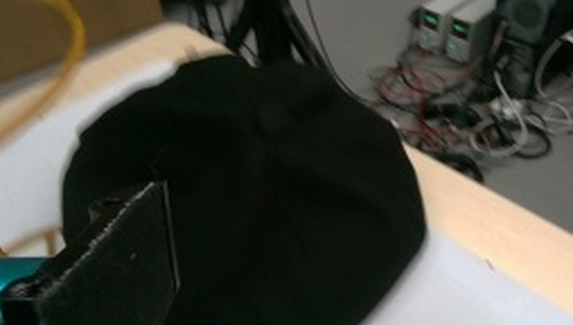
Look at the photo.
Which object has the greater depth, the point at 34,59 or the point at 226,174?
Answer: the point at 34,59
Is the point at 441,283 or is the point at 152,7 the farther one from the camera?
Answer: the point at 152,7
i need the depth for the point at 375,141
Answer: 33.0 cm
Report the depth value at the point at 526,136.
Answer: 131.5 cm
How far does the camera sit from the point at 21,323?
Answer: 6.0 cm
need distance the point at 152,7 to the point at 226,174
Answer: 181.7 cm
